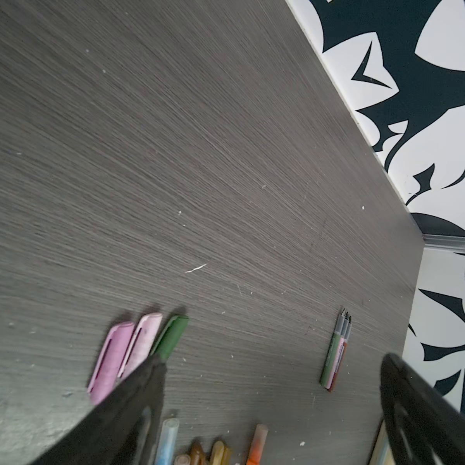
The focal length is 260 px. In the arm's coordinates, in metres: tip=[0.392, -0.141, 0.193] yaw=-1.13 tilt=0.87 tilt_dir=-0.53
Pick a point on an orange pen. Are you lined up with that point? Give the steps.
Orange pen: pixel (261, 431)
Where the gripper would land if it went straight down: (119, 283)
Gap right in the picture: about 0.159 m
Gap up in the picture: about -0.203 m
Picture right, in the arm's axes = (cos(yaw), sin(yaw)) = (cos(-1.13), sin(-1.13)) = (0.427, -0.904)
Picture up, in the arm's axes = (-sin(yaw), cos(yaw)) = (0.904, 0.427)
Move = gap right * picture right + gap up * picture up = 0.159 * (0.427, -0.904) + (-0.203) * (0.904, 0.427) = (-0.116, -0.230) m
New position = tip + move = (0.392, -0.141) + (-0.116, -0.230) = (0.276, -0.371) m
Distance to move = sqrt((-0.116)^2 + (-0.230)^2) = 0.258 m
Lined up (within 0.02 m)? 0.258 >= 0.02, so no
